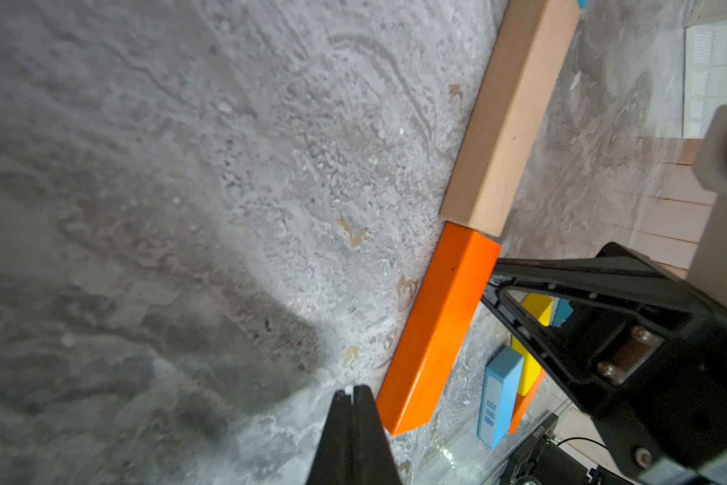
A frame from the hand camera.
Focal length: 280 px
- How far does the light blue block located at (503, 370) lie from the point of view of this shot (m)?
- It's about 0.202 m away.
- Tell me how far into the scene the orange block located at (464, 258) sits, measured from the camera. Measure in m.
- About 0.113 m.
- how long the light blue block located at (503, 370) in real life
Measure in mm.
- I make the light blue block located at (503, 370) about 85 mm.
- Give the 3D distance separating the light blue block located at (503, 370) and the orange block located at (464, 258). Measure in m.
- ~0.137 m
